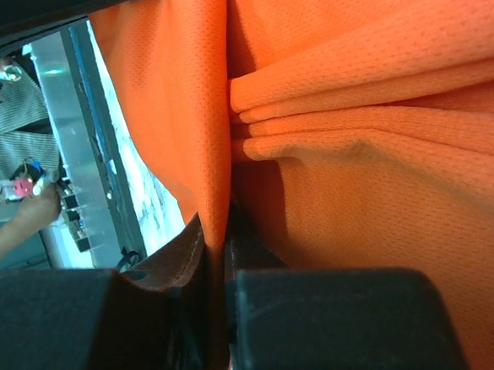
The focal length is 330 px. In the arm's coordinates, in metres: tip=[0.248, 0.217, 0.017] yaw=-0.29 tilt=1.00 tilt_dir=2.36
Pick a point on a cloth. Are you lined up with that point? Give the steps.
Cloth: pixel (328, 95)
Where the gripper would land if lowered vertically: (220, 213)
Gap right in the picture: about 0.056 m
Gap up in the picture: about 0.065 m
Picture right, in the arm's axes = (cos(yaw), sin(yaw)) = (cos(-0.29), sin(-0.29)) = (0.958, -0.286)
Picture up, in the arm's axes = (-sin(yaw), cos(yaw)) = (0.286, 0.958)
Move = gap right * picture right + gap up * picture up = 0.056 * (0.958, -0.286) + 0.065 * (0.286, 0.958) = (0.072, 0.046) m
Goal = tip + move = (0.248, 0.217) + (0.072, 0.046) = (0.320, 0.263) m
Length of the move = sqrt(0.072^2 + 0.046^2) = 0.085 m
Lined up (within 0.02 m)? 0.085 >= 0.02, so no
